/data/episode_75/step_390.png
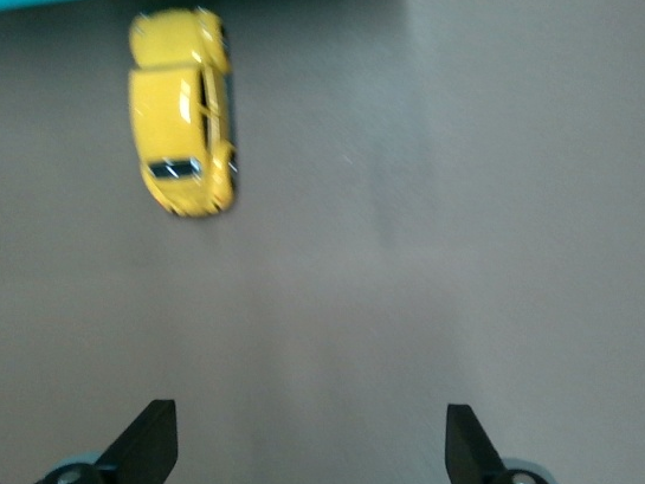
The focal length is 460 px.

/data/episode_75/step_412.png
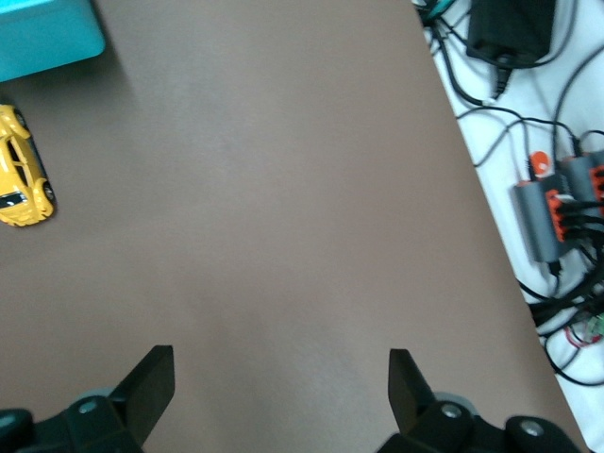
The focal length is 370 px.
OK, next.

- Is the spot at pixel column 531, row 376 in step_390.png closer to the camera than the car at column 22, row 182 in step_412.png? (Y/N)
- Y
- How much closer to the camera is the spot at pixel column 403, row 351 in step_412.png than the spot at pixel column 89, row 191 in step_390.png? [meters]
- 0.125 m
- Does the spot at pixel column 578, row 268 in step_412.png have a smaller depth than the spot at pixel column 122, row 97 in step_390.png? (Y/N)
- N
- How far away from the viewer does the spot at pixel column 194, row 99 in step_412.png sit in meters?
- approx. 0.356 m
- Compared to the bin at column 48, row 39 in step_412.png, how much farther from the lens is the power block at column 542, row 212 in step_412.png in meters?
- approx. 0.124 m
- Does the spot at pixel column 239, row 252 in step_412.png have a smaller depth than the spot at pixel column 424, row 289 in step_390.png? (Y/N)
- N
